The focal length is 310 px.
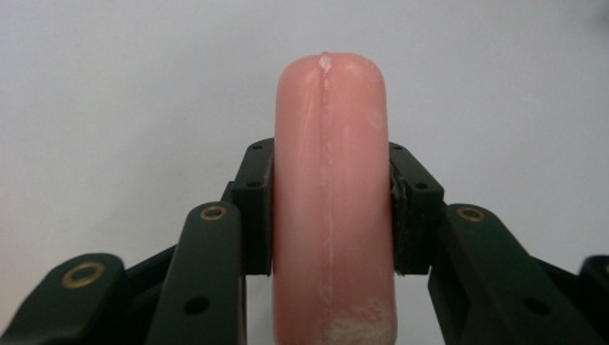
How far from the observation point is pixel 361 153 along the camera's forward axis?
0.07 meters

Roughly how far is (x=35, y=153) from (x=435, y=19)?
0.26 meters

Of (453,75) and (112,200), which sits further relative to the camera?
(453,75)

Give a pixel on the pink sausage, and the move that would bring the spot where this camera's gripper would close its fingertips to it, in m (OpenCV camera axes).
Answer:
(332, 201), offset (0.001, 0.011, -0.039)

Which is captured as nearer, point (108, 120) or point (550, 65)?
point (108, 120)

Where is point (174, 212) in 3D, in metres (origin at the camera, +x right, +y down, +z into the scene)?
(-0.070, 0.021, 0.166)

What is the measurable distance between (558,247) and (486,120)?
8.3 centimetres

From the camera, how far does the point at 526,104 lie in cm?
19.9

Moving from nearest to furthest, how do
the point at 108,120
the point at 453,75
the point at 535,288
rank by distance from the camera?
the point at 535,288 → the point at 108,120 → the point at 453,75

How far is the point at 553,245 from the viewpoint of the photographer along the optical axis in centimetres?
17.4

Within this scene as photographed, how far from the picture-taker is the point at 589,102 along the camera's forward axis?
0.667 feet

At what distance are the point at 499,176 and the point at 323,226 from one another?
0.16m

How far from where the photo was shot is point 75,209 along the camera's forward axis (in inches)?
6.42

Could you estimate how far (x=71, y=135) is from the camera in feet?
0.57

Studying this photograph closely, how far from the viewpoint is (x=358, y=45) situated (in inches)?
7.98

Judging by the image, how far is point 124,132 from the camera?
0.18 metres

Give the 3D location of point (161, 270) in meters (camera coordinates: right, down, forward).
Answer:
(-0.032, 0.022, 0.068)

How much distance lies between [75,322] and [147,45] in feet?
0.62
